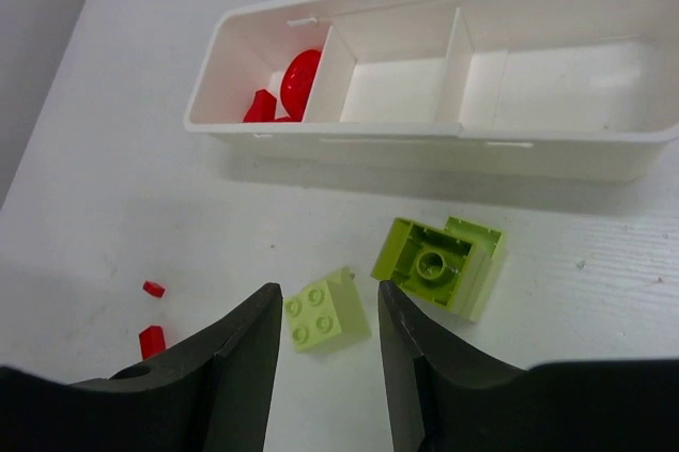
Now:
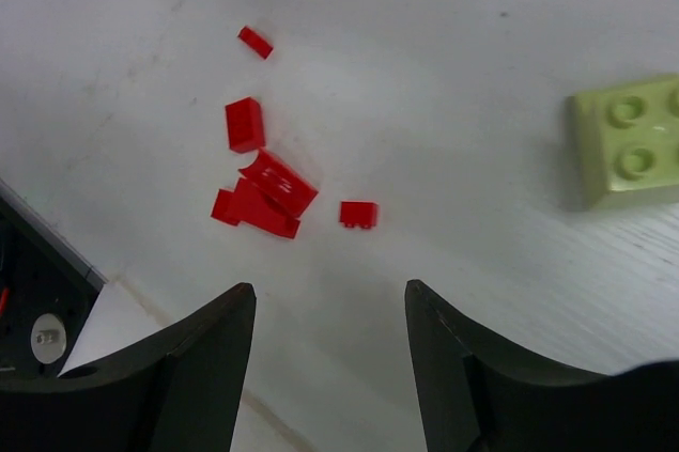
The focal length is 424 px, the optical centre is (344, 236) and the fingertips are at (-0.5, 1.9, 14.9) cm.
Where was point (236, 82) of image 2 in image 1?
[144, 317]
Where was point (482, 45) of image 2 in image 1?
[265, 266]
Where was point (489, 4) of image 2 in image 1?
[265, 240]
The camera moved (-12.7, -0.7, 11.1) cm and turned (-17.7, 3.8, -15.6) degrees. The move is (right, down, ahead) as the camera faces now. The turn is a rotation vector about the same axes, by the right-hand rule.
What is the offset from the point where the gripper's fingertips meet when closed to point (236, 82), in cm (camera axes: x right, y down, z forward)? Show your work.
Same point in image 1: (144, 317)
Lens distortion: small
With the camera's turn undone = (144, 317) rotated by (17.7, -3.8, 15.6) degrees = (110, 123)
Disparity in x = 110 - 236 = -126 px
Pixels from centre = 110 - 344 = -234 px
Depth = (focal length * move right - pixels from centre * move ahead) / disparity = (424 * (-12.7) - (-234) * 11.1) / (-126) = (-5384.8 - (-2597.4)) / (-126) = -2787.4 / (-126) = 22.1 cm
Right of the camera = (x - centre x) * depth / focal length = (236 - 344) * 22.1 / 424 = -5.6 cm
Down from the camera = (y - centre y) * depth / focal length = (82 - 236) * 22.1 / 424 = -8.0 cm
From the fingertips = (right, down, depth) - fingertips = (-5.6, -8.0, 22.1) - (-0.5, 1.9, 14.9) = (-5.1, -9.9, 7.2) cm
Is that point where the fingertips would close? no
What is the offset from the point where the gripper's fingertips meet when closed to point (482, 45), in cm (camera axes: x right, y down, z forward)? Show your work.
Same point in image 1: (265, 266)
Lens distortion: small
With the camera's turn undone = (265, 266) rotated by (17.7, -3.8, 15.6) degrees = (245, 106)
Disparity in x = 245 - 482 = -237 px
Pixels from centre = 245 - 344 = -99 px
Depth = (focal length * move right - pixels from centre * move ahead) / disparity = (424 * (-12.7) - (-99) * 11.1) / (-237) = (-5384.8 - (-1098.9)) / (-237) = -4285.9 / (-237) = 18.1 cm
Right of the camera = (x - centre x) * depth / focal length = (482 - 344) * 18.1 / 424 = 5.9 cm
Down from the camera = (y - centre y) * depth / focal length = (45 - 236) * 18.1 / 424 = -8.2 cm
From the fingertips = (right, down, depth) - fingertips = (5.9, -8.2, 18.1) - (-0.5, 1.9, 14.9) = (6.4, -10.1, 3.2) cm
Is that point where the fingertips would close? no
